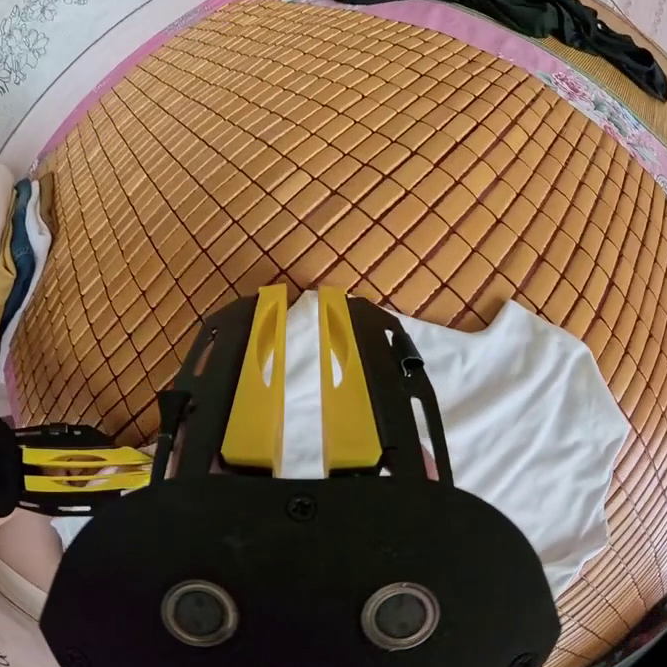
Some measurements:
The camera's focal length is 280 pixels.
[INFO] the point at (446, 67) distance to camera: 0.207 m.
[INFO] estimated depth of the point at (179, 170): 0.234 m.
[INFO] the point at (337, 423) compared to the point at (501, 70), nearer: The point at (337, 423).
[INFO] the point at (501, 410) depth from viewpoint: 0.167 m.
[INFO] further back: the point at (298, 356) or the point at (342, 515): The point at (298, 356).
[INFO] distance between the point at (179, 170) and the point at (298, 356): 0.237 m.
